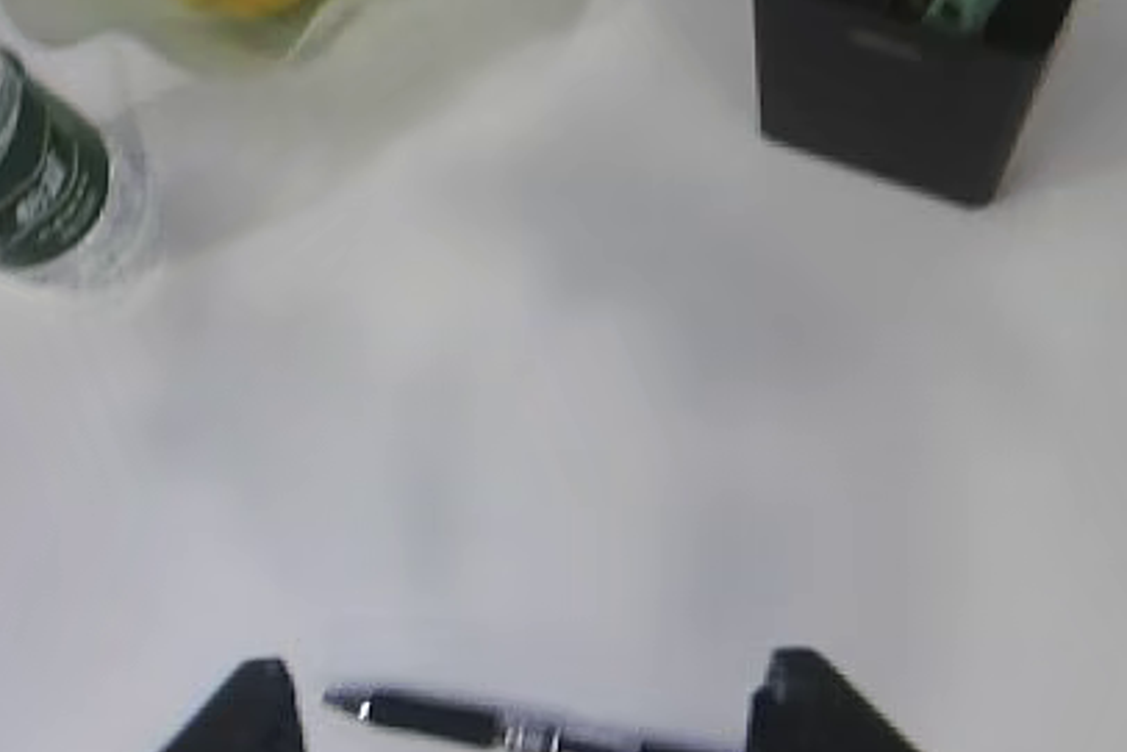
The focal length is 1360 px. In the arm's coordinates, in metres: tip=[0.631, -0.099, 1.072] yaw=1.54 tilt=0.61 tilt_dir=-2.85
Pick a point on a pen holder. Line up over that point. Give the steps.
Pen holder: pixel (920, 106)
Spot straight below the gripper: (709, 634)
Offset right in the image ≈ 0.063 m
Offset up in the image ≈ 0.140 m
Image right, in the arm's axes = (cos(yaw), sin(yaw)) = (cos(1.54), sin(1.54)) = (0.031, 1.000)
Image up, in the arm's axes = (-sin(yaw), cos(yaw)) = (-1.000, 0.031)
Move = offset right * image right + offset up * image up = 0.063 * (0.031, 1.000) + 0.140 * (-1.000, 0.031) = (-0.138, 0.067) m
Goal = tip + move = (0.631, -0.099) + (-0.138, 0.067) = (0.493, -0.032) m
Length of the move = sqrt((-0.138)^2 + 0.067^2) = 0.153 m
Lined up before moving (within 0.02 m)? 0.153 >= 0.02, so no
